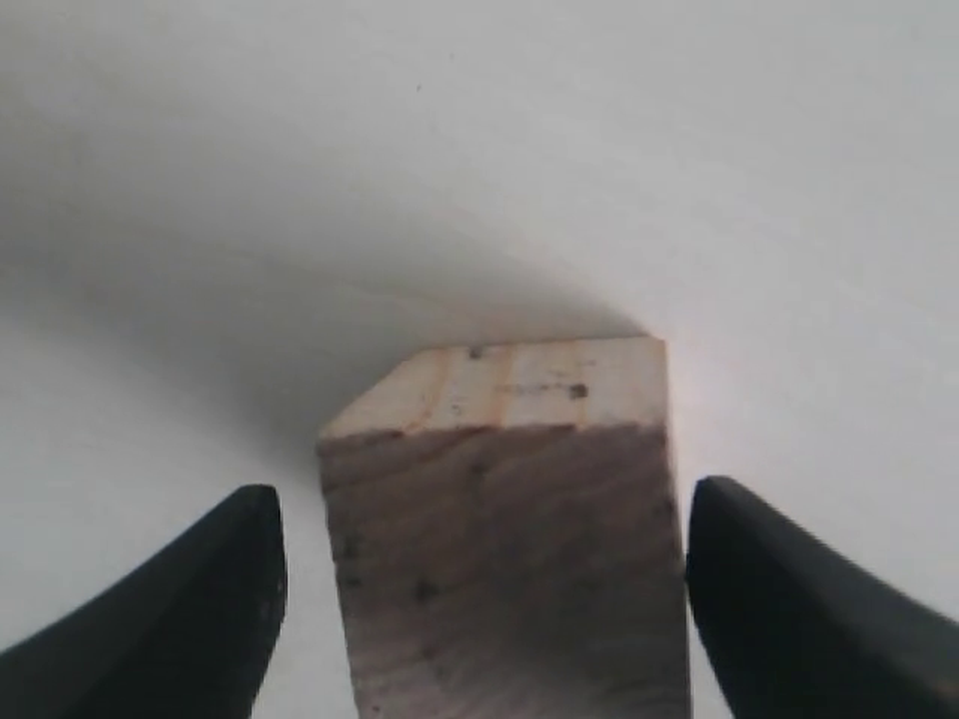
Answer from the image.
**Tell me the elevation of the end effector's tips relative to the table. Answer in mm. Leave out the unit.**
35

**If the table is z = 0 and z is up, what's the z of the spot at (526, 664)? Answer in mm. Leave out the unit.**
51

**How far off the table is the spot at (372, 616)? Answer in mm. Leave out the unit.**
52

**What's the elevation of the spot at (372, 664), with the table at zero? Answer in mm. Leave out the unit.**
52

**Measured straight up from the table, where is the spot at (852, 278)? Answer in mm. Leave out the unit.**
0

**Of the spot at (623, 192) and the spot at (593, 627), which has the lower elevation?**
spot at (623, 192)

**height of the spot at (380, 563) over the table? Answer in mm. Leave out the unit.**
52

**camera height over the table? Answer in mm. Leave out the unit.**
143

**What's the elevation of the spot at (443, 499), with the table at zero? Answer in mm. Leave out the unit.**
52

